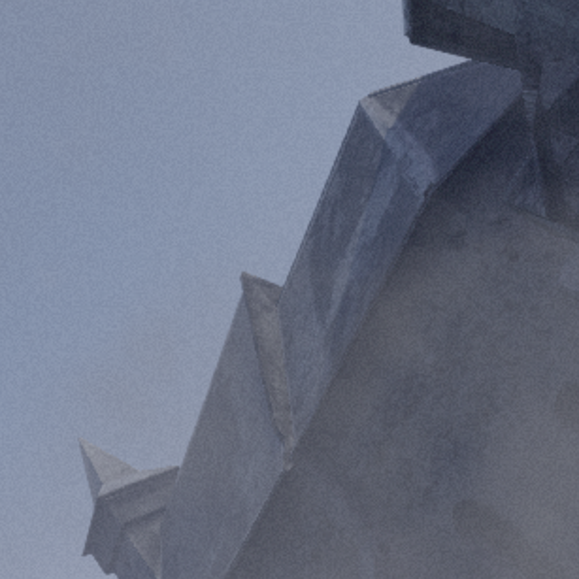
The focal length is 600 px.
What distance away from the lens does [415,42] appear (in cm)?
800

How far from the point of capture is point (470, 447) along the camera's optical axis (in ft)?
35.1

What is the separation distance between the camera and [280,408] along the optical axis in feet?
46.4

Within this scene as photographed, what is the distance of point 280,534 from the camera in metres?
13.6

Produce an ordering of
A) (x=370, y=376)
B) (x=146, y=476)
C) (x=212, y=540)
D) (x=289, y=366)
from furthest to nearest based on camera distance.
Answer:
(x=146, y=476) → (x=212, y=540) → (x=289, y=366) → (x=370, y=376)

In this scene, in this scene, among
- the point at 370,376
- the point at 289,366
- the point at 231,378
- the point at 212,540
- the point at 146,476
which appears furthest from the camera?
the point at 146,476

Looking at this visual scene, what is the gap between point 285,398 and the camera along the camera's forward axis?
14556 millimetres

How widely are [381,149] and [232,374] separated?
8331 millimetres

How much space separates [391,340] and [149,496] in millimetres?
18082

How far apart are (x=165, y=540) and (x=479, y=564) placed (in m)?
16.1

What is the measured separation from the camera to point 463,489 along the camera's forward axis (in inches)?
429

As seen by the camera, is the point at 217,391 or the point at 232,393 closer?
the point at 232,393

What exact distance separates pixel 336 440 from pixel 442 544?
2796 millimetres

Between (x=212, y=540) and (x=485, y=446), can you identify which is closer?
(x=485, y=446)

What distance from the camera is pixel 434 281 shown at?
10.8 metres

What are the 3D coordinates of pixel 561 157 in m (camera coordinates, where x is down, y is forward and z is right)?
(-1.17, 6.60, 2.52)

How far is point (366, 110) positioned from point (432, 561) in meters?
9.75

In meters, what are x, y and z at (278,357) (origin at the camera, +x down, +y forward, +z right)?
(1.89, 15.98, -0.38)

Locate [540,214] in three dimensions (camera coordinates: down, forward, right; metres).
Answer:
(-0.65, 6.55, 2.36)

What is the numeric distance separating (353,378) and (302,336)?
2980mm

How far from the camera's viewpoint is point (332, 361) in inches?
490

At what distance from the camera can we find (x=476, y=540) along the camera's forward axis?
11.1 meters

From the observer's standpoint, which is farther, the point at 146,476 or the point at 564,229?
the point at 146,476
